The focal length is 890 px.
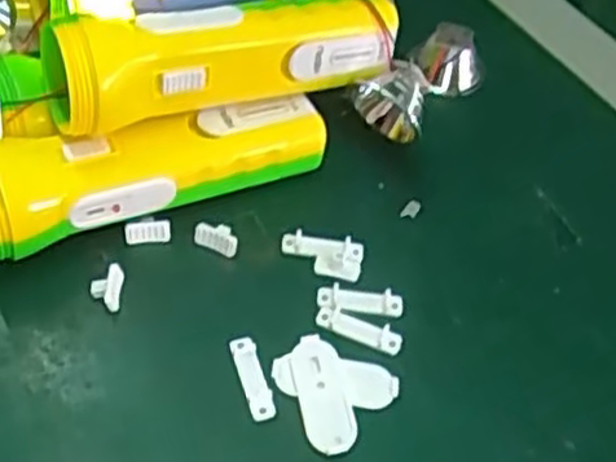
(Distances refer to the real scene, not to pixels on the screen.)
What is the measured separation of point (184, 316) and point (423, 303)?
10.6cm

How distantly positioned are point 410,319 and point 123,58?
167 millimetres

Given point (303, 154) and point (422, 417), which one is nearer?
point (422, 417)

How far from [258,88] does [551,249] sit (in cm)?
15.8

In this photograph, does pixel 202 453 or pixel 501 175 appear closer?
pixel 202 453

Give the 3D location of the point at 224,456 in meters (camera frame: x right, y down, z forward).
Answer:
(-0.032, 0.086, 0.344)

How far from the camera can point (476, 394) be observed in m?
0.370

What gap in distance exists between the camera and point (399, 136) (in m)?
0.442

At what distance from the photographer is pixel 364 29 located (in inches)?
16.45

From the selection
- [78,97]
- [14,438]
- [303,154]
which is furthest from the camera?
[303,154]

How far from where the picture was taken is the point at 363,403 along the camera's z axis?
1.186 feet

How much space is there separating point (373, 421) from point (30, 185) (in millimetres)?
171

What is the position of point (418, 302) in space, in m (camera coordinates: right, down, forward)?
(0.049, 0.031, 0.400)

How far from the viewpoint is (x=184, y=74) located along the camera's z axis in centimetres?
37.9

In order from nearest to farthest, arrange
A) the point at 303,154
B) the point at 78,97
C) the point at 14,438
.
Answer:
the point at 14,438 < the point at 78,97 < the point at 303,154

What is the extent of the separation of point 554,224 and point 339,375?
0.141 meters

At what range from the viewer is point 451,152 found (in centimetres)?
45.8

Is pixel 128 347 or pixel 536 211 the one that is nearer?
pixel 128 347

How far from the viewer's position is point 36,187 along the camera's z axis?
0.369 meters

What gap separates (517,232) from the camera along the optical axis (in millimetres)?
428

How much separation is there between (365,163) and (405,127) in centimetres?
2.7

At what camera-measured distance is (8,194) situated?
36.9 centimetres

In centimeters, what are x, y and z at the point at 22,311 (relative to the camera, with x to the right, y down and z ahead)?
(-12.2, 3.4, 37.8)
